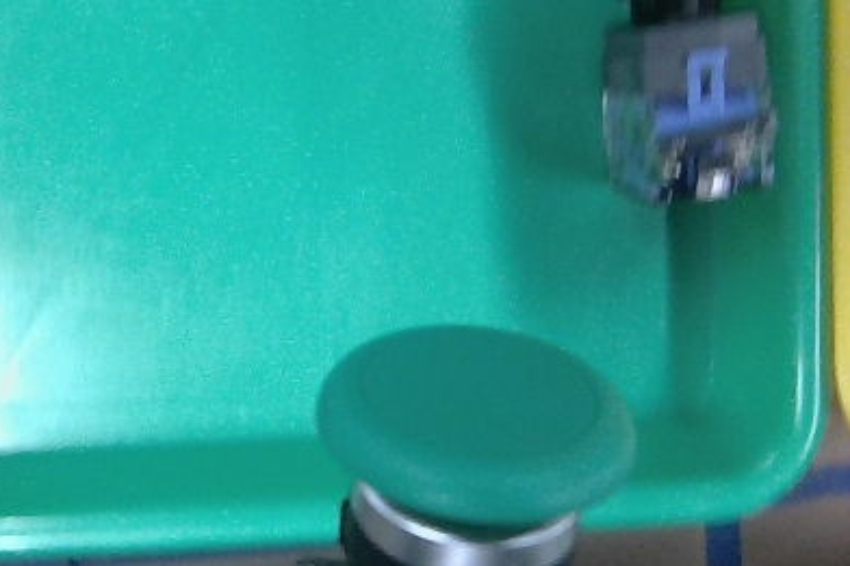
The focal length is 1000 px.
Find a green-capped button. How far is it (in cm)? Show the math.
Position in the image: (482, 428)
Edges: (320, 409), (631, 443)
Size in pixels = sqrt((631 - 320)^2 + (443 - 409)^2) = 313 px
Actual size: about 4.1 cm
Distance = focal length * actual size / size in pixels = 1000 * 4.1 / 313 = 13.1 cm
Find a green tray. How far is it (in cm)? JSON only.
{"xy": [191, 66], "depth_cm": 26.2}
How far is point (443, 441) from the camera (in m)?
0.125
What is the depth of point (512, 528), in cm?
12.2
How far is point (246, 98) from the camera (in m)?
0.263
